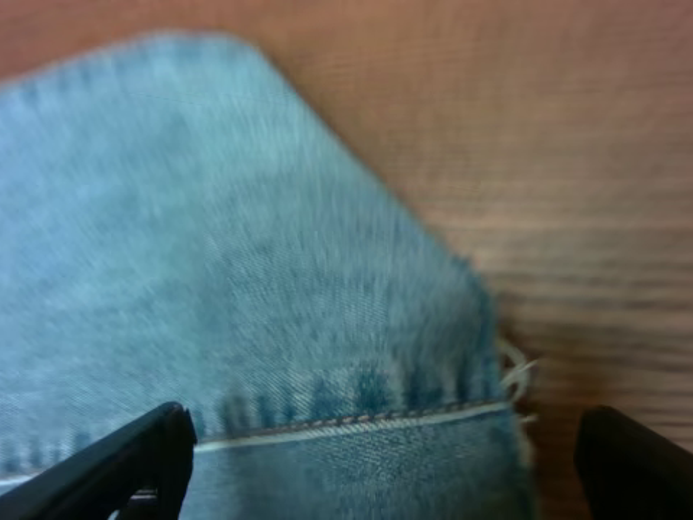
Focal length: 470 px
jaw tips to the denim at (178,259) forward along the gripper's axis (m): 0.059
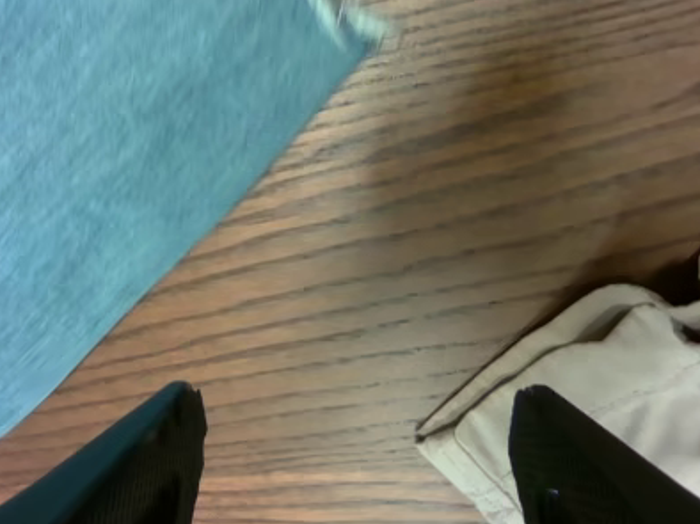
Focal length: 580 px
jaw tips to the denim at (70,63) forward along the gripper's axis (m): 0.113
